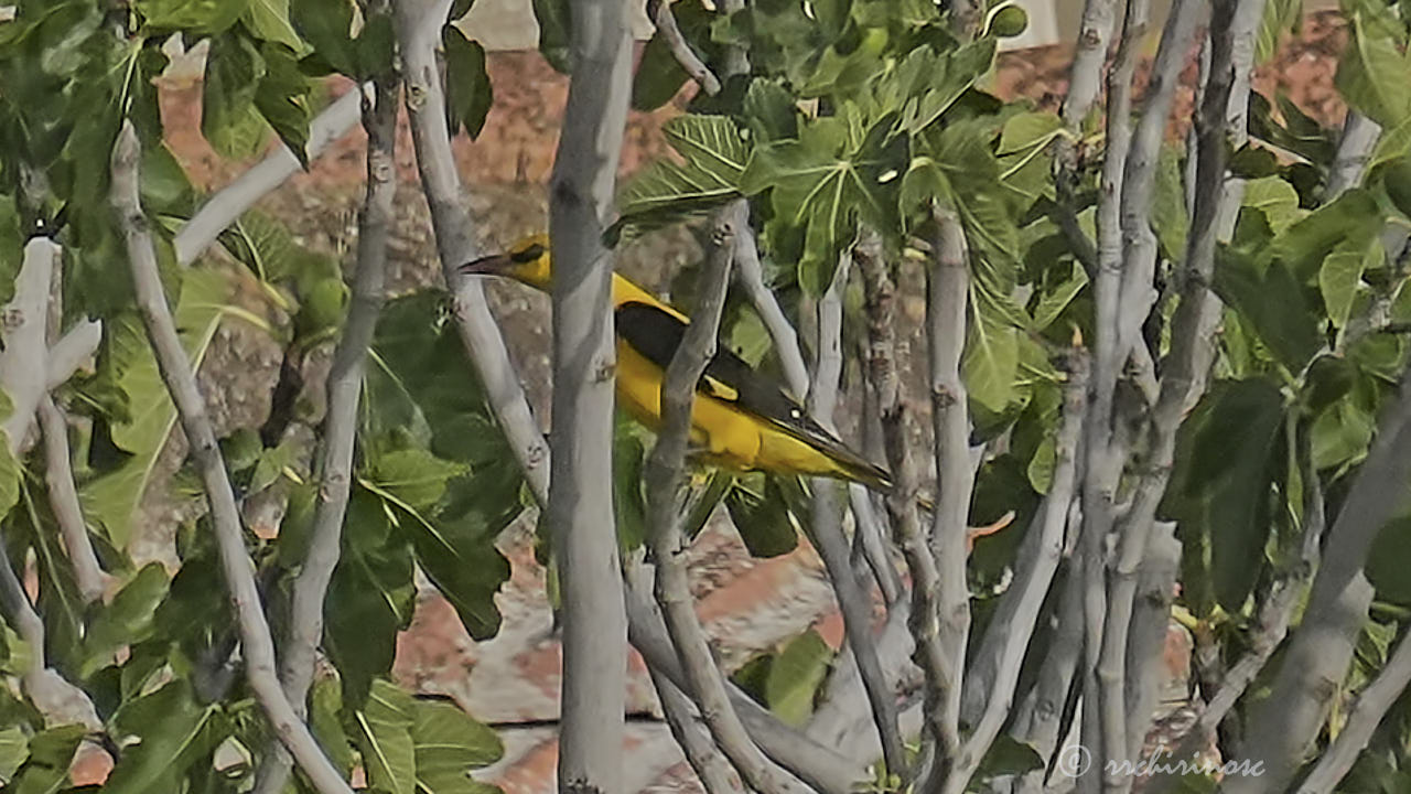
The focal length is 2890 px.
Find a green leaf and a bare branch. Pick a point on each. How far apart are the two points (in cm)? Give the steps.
Green leaf: pixel (439, 458), depth: about 132.3 cm
Bare branch: pixel (951, 457), depth: about 123.4 cm
Offset across the image: about 22.7 cm
Depth offset = 132.3 - 123.4 = 8.9 cm
Distance = sqrt(offset across the image^2 + depth offset^2) = sqrt(22.7^2 + 8.9^2) = 24.4 cm
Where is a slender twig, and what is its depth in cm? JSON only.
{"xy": [903, 485], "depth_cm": 116.2}
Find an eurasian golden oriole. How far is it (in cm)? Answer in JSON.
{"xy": [723, 392], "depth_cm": 153.5}
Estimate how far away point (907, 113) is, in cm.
109.4
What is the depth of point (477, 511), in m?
1.31
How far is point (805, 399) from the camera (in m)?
1.40
